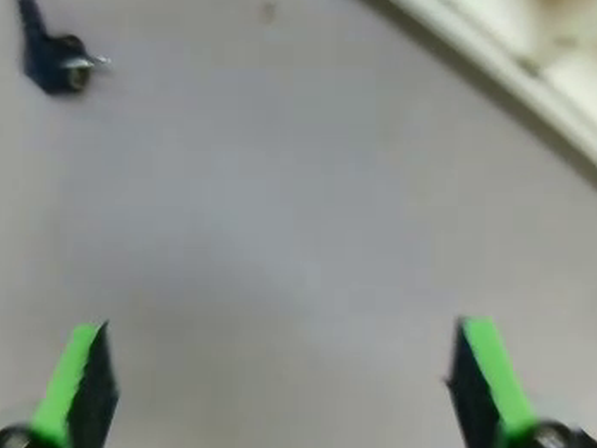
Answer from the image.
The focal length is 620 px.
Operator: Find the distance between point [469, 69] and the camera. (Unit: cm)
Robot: 41.8
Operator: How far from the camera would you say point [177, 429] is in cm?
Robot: 36.1
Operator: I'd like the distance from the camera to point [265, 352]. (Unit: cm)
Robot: 37.6
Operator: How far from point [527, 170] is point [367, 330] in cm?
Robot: 15.9
